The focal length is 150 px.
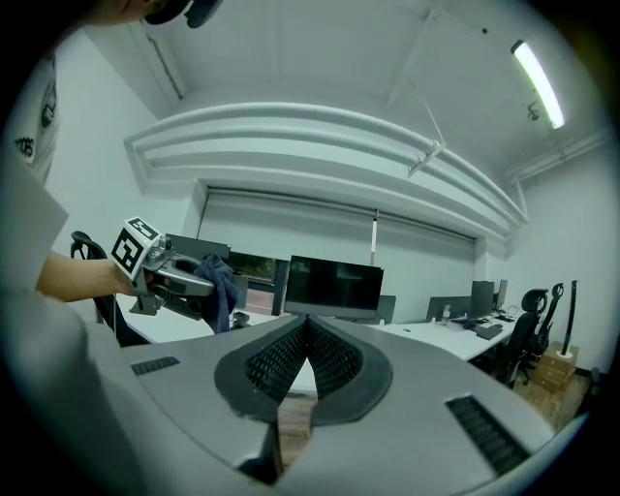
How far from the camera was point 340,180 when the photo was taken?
48.29 inches

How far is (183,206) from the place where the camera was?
1.110m

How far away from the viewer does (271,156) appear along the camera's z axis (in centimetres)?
112.0

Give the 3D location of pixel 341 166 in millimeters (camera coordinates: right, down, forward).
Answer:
(284, -671, 1133)

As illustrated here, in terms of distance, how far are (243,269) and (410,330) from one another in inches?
62.25

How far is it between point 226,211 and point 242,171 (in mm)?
434

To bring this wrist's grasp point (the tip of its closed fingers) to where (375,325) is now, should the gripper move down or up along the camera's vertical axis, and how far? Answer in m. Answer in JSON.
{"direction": "down", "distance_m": 0.571}

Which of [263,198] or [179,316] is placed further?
[263,198]

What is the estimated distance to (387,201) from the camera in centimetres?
121.4

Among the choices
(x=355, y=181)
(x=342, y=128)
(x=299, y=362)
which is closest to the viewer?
(x=299, y=362)

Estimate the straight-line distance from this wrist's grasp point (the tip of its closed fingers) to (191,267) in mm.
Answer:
277

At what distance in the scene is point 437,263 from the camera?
1394 millimetres

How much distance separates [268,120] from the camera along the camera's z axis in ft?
2.802

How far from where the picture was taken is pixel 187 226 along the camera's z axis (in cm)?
115.3

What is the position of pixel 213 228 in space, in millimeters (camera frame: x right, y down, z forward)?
(-949, -172, 1316)

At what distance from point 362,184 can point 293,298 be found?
1.148 metres

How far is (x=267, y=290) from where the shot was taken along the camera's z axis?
1.347 metres

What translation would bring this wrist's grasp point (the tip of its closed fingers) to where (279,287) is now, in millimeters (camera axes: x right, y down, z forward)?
(-261, 342, 1221)

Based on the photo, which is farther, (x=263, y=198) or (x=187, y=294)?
(x=263, y=198)

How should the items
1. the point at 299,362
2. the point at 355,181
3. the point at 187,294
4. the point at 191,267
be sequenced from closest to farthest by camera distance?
the point at 299,362 → the point at 187,294 → the point at 191,267 → the point at 355,181

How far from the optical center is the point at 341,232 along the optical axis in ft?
4.519

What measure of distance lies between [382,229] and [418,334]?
3.326 feet

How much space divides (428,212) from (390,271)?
2.411 feet

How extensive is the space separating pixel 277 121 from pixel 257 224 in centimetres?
88.9

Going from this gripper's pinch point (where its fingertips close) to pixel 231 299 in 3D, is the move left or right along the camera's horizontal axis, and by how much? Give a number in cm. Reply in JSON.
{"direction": "left", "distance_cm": 12.5}

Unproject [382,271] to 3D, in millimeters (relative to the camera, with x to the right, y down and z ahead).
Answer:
(502, 180, 918)
